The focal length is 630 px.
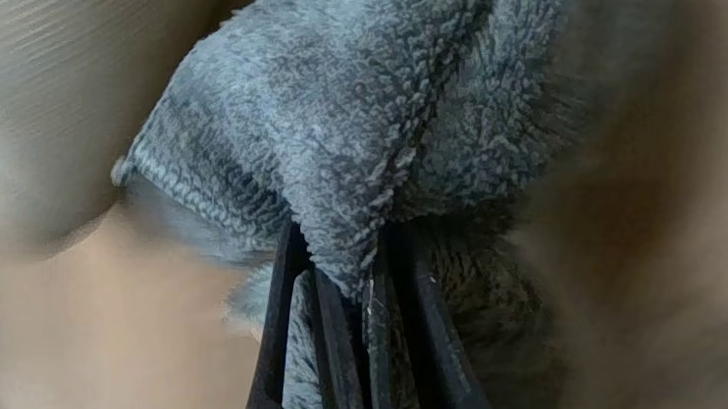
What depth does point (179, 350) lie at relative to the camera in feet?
1.27

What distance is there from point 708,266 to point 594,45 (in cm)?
9.6

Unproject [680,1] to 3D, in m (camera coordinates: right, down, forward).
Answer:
(0.078, -0.050, 0.170)

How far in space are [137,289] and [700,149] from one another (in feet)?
1.09

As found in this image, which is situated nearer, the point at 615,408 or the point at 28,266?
the point at 615,408

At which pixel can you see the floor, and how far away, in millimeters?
(106,394), 495 millimeters

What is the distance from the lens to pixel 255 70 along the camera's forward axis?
0.346ft

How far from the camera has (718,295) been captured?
19.0 cm

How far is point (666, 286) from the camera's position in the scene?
19.8cm

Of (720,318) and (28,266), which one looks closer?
(720,318)

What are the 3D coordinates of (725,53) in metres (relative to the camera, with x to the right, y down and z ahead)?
(0.088, -0.037, 0.170)

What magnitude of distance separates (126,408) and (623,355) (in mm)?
389

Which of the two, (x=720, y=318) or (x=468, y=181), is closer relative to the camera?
(x=468, y=181)

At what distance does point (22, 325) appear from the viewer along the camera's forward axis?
60.7cm

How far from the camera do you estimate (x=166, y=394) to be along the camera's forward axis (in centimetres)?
41.7

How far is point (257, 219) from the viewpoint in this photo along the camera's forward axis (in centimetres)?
11.2

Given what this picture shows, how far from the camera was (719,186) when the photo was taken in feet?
0.59

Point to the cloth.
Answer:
[371, 81]

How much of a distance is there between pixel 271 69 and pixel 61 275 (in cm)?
45.9
